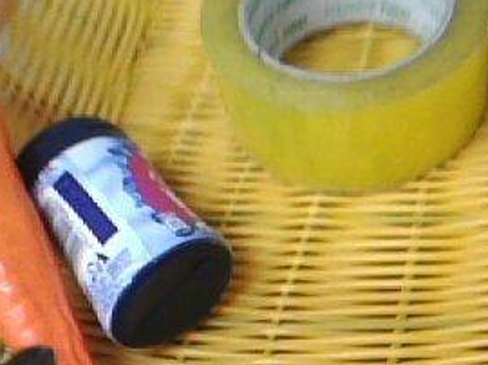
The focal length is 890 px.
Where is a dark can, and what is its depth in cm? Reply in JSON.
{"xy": [152, 266], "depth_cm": 27.6}
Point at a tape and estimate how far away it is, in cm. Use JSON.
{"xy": [329, 131], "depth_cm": 30.9}
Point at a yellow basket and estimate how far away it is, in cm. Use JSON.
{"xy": [402, 347], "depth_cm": 29.6}
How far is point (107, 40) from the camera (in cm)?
39.4
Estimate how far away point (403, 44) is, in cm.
38.3
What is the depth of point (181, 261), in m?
0.283
